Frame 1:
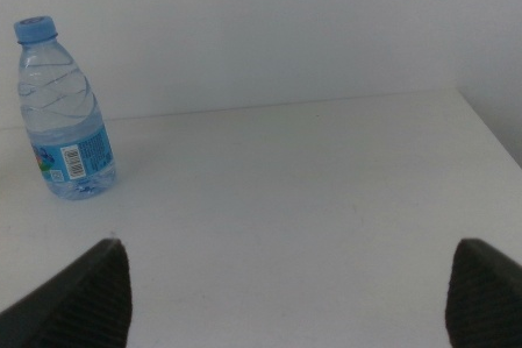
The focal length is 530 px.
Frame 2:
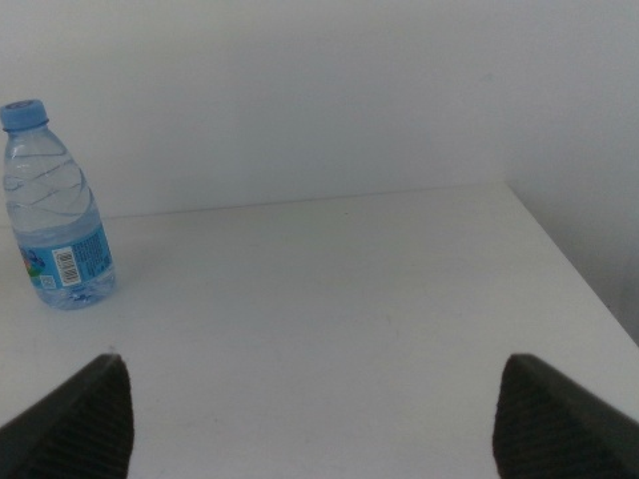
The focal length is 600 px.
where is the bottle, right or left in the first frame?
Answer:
left
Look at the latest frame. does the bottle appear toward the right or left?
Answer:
left
